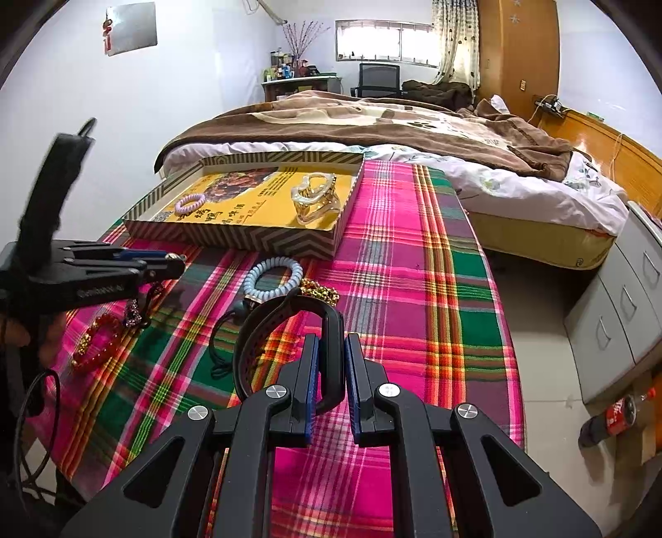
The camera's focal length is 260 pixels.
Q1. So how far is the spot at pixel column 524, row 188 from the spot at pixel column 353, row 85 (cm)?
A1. roughly 250.7 centimeters

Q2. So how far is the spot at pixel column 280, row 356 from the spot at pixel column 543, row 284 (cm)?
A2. roughly 117.0 centimeters

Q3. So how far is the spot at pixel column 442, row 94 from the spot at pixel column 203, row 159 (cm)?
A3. roughly 235.9 centimeters

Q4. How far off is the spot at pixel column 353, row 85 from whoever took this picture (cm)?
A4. roughly 220.6 centimeters

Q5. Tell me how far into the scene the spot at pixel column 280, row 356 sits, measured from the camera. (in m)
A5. roughly 0.173 meters

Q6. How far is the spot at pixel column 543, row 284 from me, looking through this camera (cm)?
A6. roughly 82.2 centimeters

